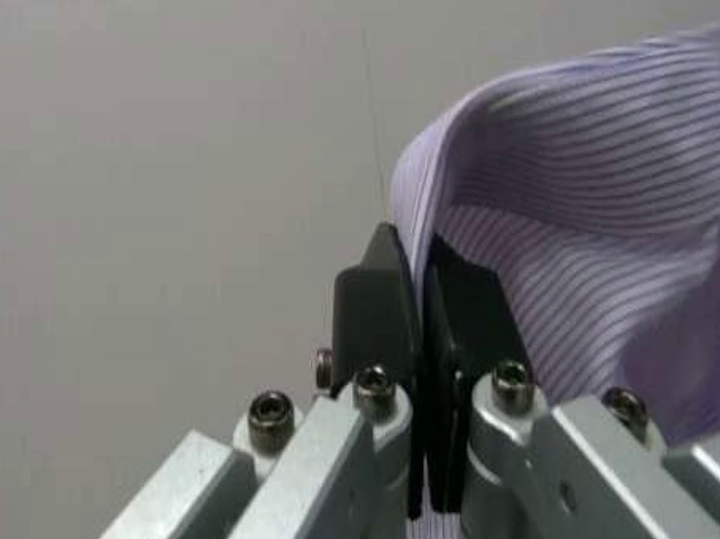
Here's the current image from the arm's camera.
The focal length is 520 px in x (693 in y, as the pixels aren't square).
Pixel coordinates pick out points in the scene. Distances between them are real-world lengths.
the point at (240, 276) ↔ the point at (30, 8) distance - 368 mm
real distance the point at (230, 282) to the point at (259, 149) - 135 mm
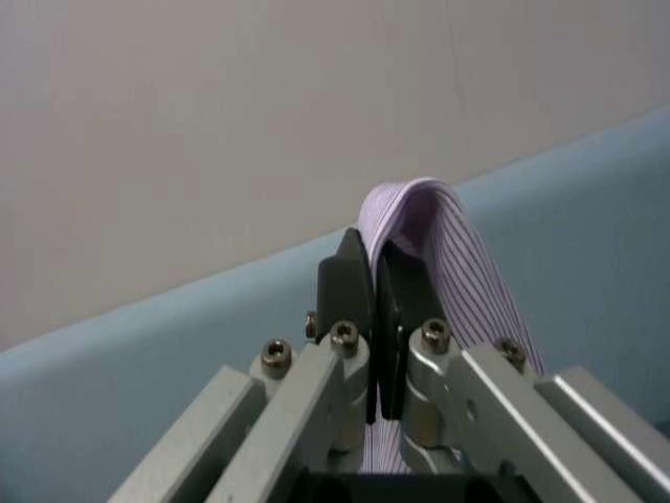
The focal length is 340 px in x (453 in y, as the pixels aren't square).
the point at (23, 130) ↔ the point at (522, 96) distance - 965 mm
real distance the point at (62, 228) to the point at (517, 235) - 902 mm
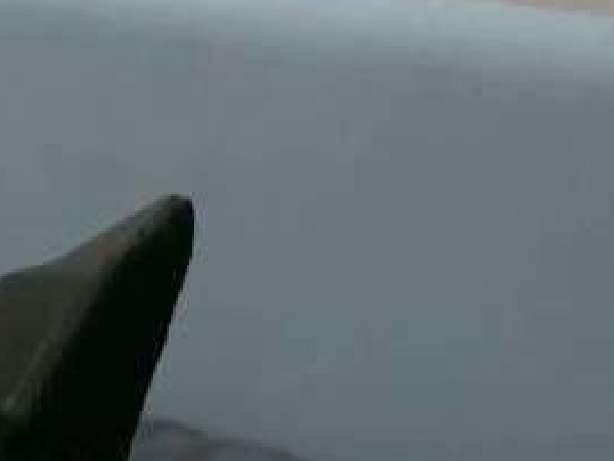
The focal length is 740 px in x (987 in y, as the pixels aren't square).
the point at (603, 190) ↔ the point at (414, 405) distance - 259 mm
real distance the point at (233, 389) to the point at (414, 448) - 207 mm
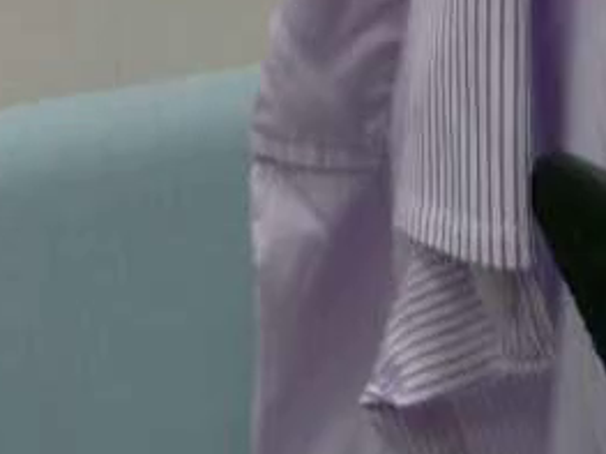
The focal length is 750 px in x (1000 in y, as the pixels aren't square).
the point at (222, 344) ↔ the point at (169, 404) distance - 51 mm
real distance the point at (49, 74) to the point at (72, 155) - 81 mm
